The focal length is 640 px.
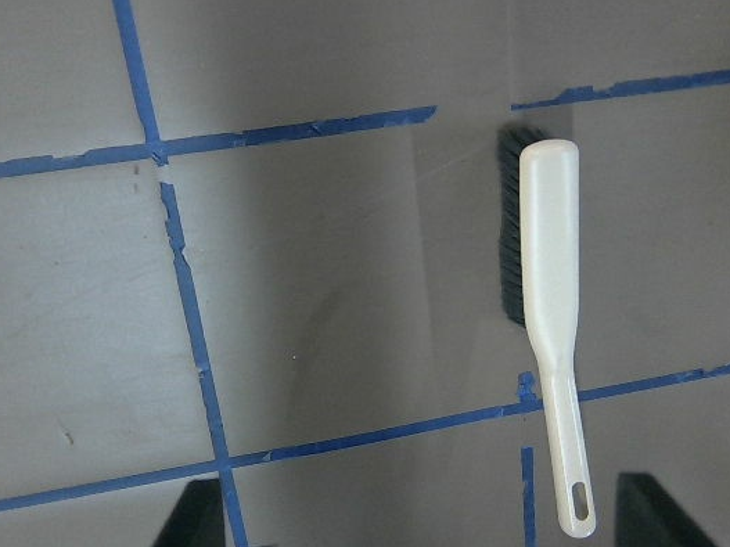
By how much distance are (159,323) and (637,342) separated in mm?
367

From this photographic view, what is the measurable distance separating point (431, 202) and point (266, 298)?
0.135 meters

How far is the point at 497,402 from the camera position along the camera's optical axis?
1.679 ft

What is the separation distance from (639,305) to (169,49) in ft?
1.276

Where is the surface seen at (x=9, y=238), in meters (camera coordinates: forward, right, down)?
(0.414, -0.230, -0.022)

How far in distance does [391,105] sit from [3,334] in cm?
30.3

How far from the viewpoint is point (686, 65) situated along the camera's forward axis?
44.8 cm

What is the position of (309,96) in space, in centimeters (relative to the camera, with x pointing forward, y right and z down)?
(41.6, -3.6, -11.5)

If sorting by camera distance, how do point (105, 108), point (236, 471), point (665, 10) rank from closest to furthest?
point (105, 108) < point (665, 10) < point (236, 471)

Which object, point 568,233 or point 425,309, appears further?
point 425,309

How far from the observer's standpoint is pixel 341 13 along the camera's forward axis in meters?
0.403

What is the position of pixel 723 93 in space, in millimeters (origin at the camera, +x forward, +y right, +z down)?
(459, 258, -130)

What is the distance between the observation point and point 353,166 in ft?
1.427

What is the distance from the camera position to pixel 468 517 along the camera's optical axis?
1.782ft

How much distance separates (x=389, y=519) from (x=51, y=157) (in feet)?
1.226

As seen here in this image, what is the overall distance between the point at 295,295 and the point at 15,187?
192mm

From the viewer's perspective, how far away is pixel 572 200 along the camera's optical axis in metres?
0.416

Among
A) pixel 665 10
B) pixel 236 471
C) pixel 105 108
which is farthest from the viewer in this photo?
pixel 236 471

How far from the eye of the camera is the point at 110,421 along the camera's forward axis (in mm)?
465

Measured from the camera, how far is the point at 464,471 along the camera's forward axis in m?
0.528

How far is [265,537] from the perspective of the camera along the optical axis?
1.700 ft

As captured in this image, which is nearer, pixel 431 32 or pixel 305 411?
pixel 431 32

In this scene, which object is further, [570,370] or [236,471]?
[236,471]
